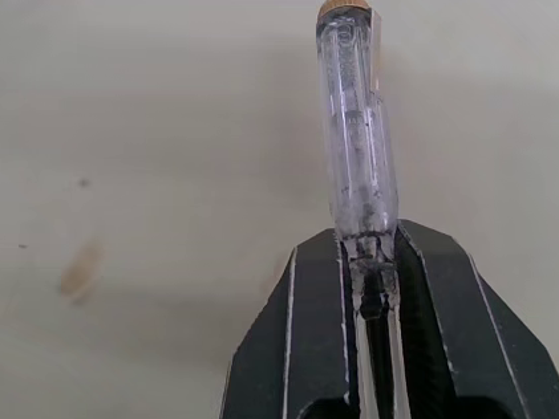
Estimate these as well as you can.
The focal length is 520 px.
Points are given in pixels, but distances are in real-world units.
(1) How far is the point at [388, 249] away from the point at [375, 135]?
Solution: 0.023 m
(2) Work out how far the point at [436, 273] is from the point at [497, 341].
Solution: 0.014 m
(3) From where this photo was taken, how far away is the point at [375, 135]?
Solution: 0.098 m
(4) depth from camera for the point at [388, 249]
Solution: 0.088 m
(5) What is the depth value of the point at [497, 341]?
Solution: 0.062 m
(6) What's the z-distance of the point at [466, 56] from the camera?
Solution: 0.153 m
